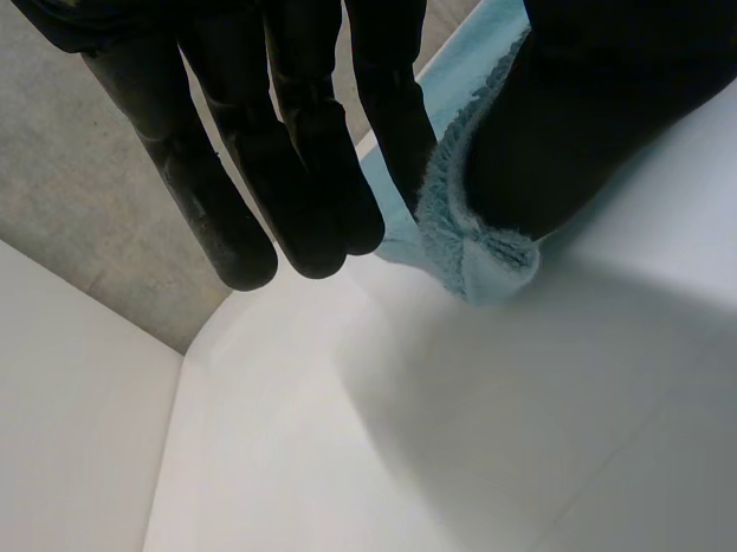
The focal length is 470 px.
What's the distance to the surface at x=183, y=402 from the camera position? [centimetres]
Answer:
44.0 centimeters
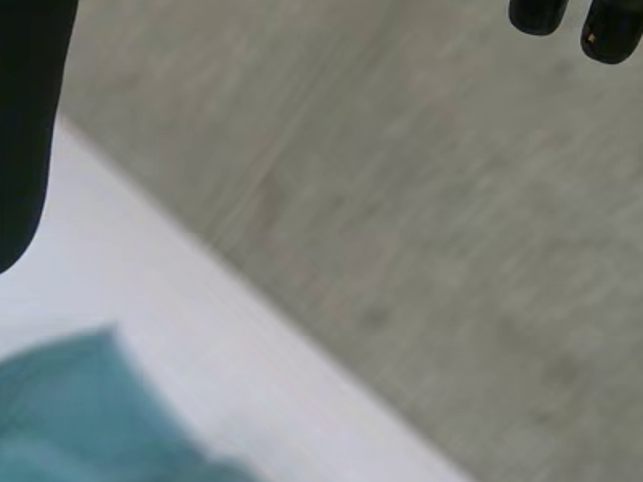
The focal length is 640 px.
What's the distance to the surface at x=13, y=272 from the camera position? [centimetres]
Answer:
52.1 centimeters
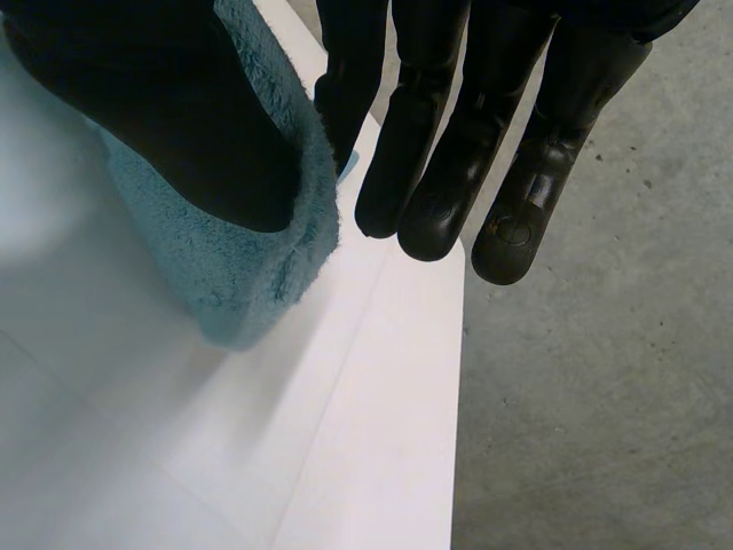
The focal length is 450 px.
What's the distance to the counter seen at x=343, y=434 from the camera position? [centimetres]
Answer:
25.4 centimeters
